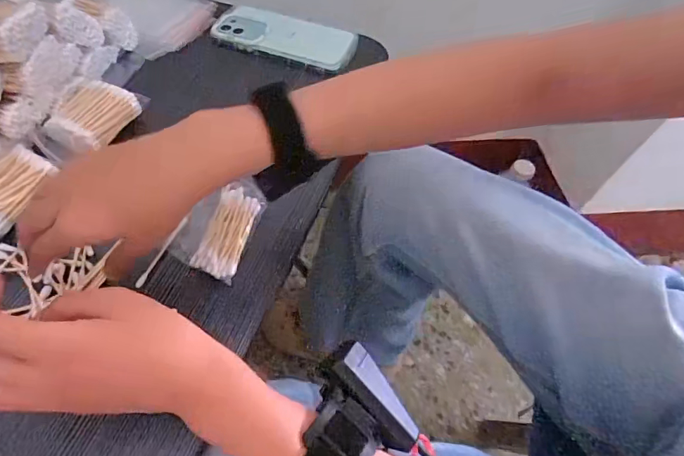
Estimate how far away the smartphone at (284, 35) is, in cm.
51.0
